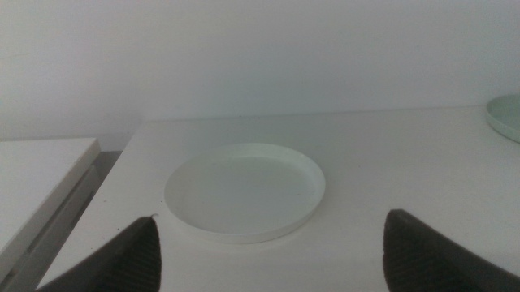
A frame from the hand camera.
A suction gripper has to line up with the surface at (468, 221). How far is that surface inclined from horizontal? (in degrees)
0°
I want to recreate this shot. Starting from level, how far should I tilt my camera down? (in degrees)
28°
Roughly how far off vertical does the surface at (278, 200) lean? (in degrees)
89°
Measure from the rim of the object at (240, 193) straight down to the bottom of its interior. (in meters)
0.017m
